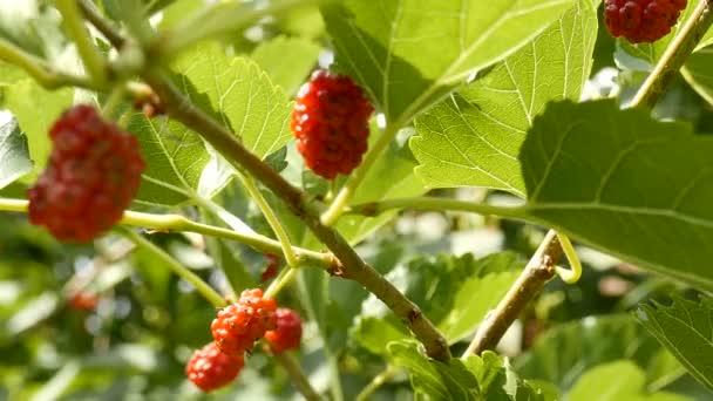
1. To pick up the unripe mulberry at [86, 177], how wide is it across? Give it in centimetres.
Approximately 1.5 centimeters.
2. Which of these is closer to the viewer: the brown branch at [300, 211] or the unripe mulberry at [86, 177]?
The unripe mulberry.
